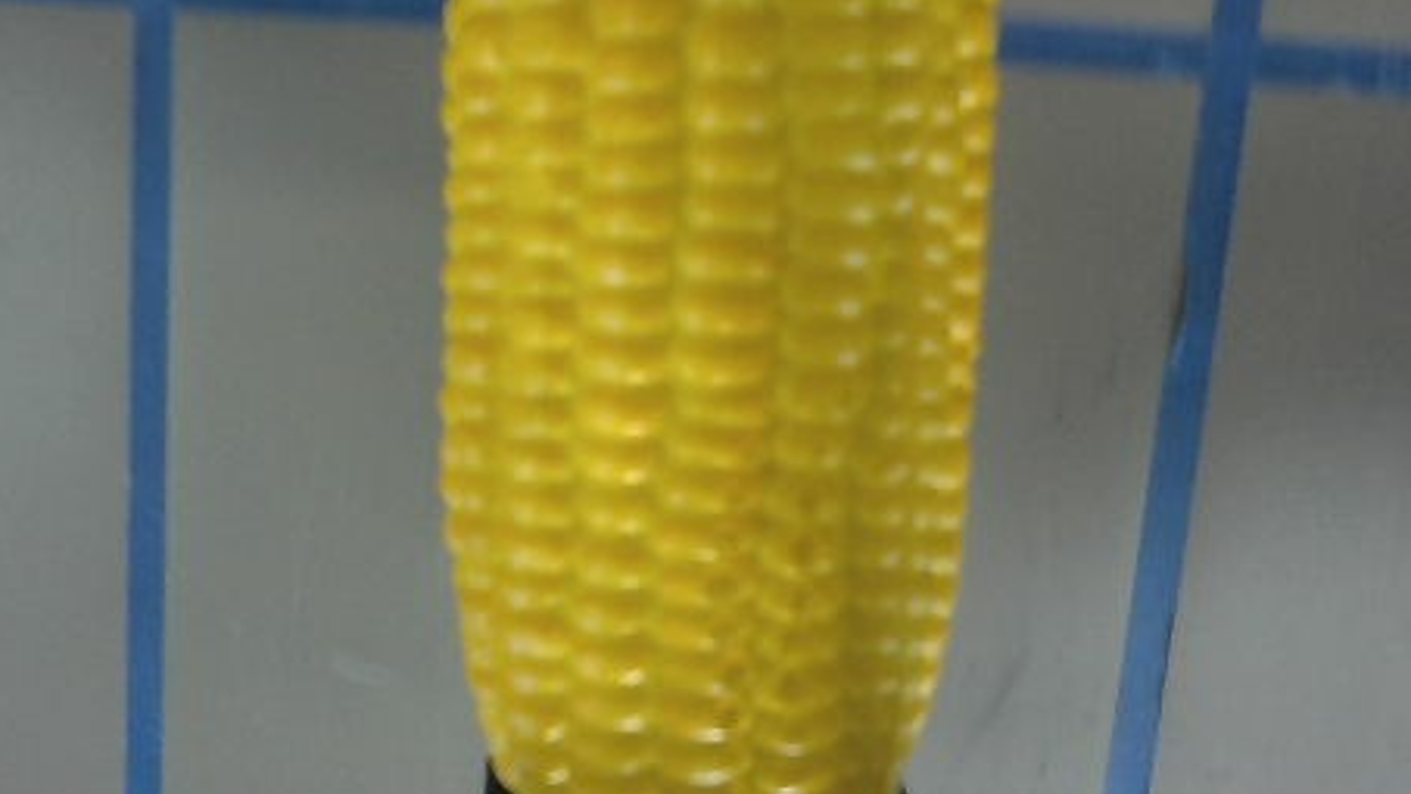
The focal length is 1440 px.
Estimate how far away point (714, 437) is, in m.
0.13
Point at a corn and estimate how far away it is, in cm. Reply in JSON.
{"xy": [721, 17], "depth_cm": 12.4}
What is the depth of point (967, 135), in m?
0.13
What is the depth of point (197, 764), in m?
0.36
